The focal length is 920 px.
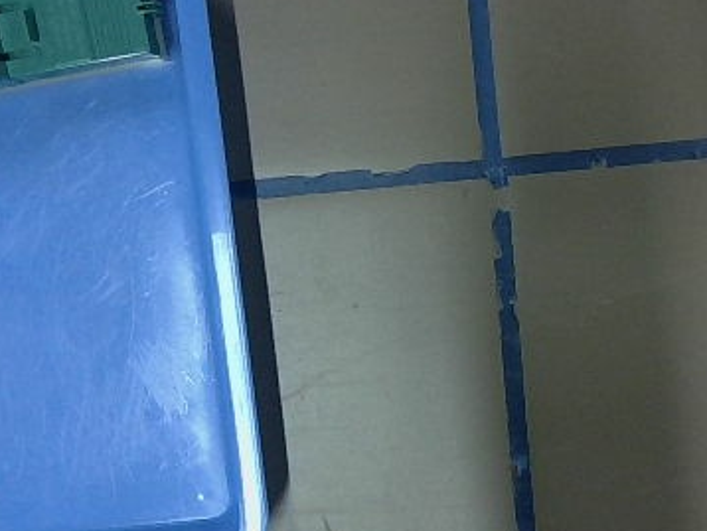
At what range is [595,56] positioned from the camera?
0.45 meters

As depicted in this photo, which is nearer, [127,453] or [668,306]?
[668,306]

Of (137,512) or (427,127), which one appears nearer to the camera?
(427,127)

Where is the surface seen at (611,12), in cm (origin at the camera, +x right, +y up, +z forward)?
(12.9, 12.6, 44.7)

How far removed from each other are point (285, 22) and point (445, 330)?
17.6 centimetres

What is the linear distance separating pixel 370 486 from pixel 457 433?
54 mm

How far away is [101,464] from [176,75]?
0.21 metres

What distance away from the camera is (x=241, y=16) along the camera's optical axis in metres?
0.46

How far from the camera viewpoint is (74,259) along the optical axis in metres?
0.48

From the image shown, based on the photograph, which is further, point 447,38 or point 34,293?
point 34,293

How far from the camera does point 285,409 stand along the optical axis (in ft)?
1.59

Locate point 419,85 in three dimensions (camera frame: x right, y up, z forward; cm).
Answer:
(3.3, 9.1, 45.9)

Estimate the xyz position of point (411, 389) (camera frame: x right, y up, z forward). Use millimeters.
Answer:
(31, -65, 478)

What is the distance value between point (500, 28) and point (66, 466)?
1.048 feet

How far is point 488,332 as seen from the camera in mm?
471

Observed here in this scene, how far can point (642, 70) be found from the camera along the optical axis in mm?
449

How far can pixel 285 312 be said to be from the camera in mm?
478

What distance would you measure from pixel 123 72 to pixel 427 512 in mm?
275

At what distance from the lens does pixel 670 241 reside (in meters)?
0.46

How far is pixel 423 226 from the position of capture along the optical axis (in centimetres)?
46.7

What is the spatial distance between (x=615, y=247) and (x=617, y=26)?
0.11 metres
